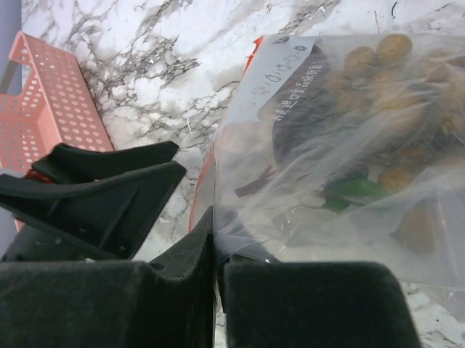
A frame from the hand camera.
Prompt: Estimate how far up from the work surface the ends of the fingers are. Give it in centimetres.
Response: The tips are 14.7 centimetres up.

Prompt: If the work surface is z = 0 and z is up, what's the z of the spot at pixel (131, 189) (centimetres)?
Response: It's 13.9 centimetres up.

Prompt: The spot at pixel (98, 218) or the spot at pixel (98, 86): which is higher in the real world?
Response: It's the spot at pixel (98, 218).

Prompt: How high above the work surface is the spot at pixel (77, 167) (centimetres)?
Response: It's 12.3 centimetres up.

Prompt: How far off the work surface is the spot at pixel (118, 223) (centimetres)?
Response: Its height is 14.4 centimetres.

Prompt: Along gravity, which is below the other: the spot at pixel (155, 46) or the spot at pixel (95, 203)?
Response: It's the spot at pixel (155, 46).

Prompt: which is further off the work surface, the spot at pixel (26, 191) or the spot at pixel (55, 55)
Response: It's the spot at pixel (26, 191).

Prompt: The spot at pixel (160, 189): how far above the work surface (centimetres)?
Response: Its height is 12.3 centimetres.

